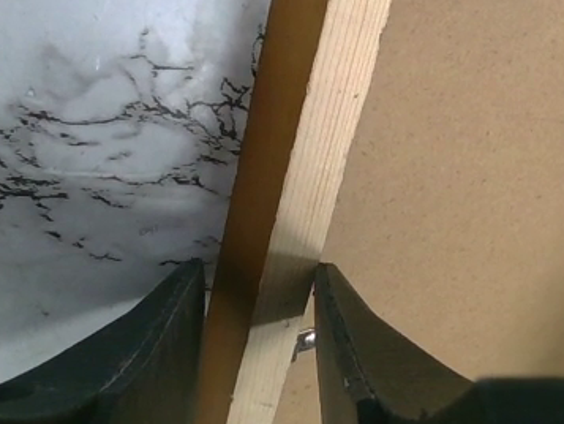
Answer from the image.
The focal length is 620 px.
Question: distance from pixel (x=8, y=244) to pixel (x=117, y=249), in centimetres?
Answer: Best guess: 2.3 cm.

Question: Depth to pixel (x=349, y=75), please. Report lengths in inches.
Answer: 4.9 in or so.

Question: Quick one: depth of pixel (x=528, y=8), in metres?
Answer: The depth is 0.162 m.

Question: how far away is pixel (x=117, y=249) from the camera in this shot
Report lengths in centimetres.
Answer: I'd estimate 14.0 cm.

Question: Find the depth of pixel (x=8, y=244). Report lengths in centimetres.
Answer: Depth: 12.6 cm.

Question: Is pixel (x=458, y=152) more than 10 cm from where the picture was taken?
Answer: yes

